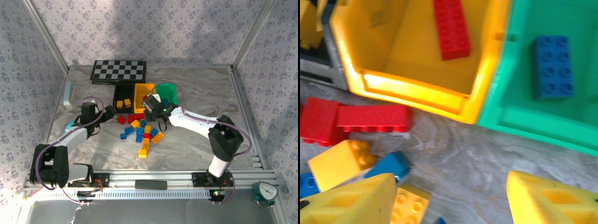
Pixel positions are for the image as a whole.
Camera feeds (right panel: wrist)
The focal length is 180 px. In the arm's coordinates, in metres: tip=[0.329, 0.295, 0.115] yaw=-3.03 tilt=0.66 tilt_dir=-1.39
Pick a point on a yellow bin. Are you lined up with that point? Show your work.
Yellow bin: pixel (416, 88)
Where the gripper would land if lowered vertically: (456, 166)
Error right in the picture ≈ -0.032 m
Error up in the picture ≈ 0.068 m
Picture right, in the arm's axes = (cos(yaw), sin(yaw)) = (cos(-3.03), sin(-3.03)) = (-0.994, -0.111)
Picture up, in the arm's axes = (-sin(yaw), cos(yaw)) = (0.111, -0.994)
Move = error right × picture right + error up × picture up = -0.032 × (-0.994, -0.111) + 0.068 × (0.111, -0.994) = (0.039, -0.064) m
Goal = tip + move = (0.329, 0.295) + (0.039, -0.064) = (0.368, 0.231) m
Length of the move = √(0.039² + (-0.064)²) = 0.075 m
Lined up (within 0.02 m)? 0.075 ≥ 0.02, so no
